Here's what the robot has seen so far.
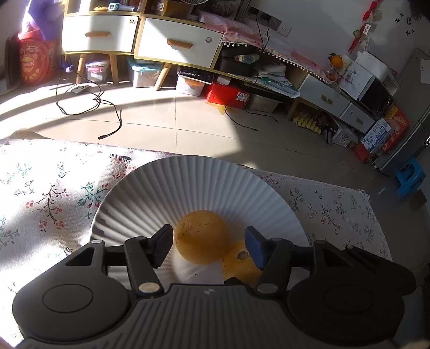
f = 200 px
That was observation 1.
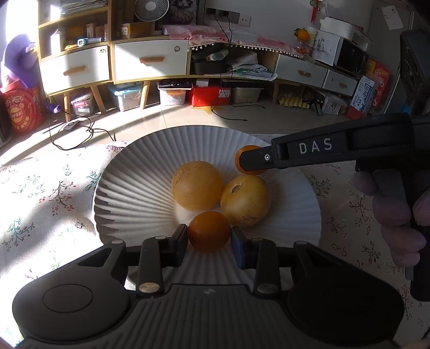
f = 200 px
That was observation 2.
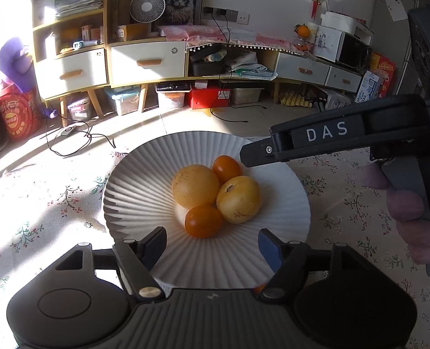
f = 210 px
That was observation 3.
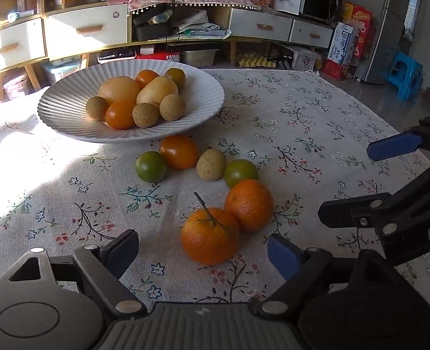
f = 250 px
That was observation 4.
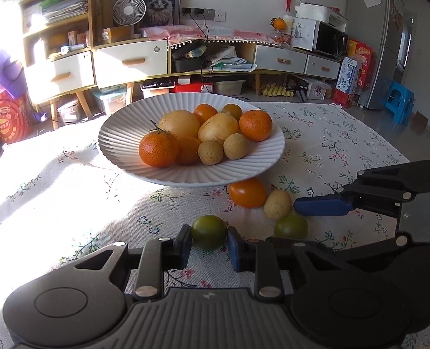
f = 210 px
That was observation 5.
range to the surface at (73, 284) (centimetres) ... 5.3
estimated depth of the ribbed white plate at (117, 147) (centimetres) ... 19.5
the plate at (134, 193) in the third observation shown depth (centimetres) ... 20.3
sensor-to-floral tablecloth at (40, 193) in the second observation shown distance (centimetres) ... 17.6
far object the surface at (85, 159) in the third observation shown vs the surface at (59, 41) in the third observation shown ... surface at (59, 41) in the third observation shown
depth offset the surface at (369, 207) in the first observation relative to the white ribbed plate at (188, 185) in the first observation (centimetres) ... 17.0
